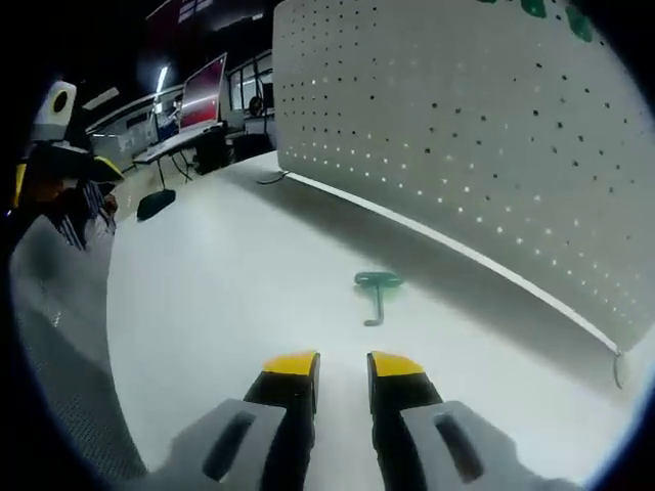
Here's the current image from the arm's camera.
(1) What's the spatial distance between the spot at pixel (x=411, y=308) and the spot at pixel (x=317, y=79)?
A. 63 inches
B. 12 inches
C. 21 inches
D. 37 inches
Solution: B.
(2) Give the depth of the spot at pixel (x=521, y=196) relative to the camera.
A. 6 inches
B. 9 inches
C. 14 inches
Solution: A.
(3) distance from camera to the spot at pixel (x=254, y=346)?
A. 2 inches
B. 6 inches
C. 3 inches
D. 10 inches
Solution: B.
(4) Which is closer: the spot at pixel (x=411, y=308), the spot at pixel (x=407, y=150)?
A. the spot at pixel (x=411, y=308)
B. the spot at pixel (x=407, y=150)
Solution: A.
(5) Depth check: which is nearer the camera, the spot at pixel (x=467, y=326) or the spot at pixel (x=317, y=79)?
A. the spot at pixel (x=467, y=326)
B. the spot at pixel (x=317, y=79)
Solution: A.
(6) What's the distance to the spot at pixel (x=242, y=342) from the camera position?
A. 13 inches
B. 6 inches
C. 9 inches
Solution: B.
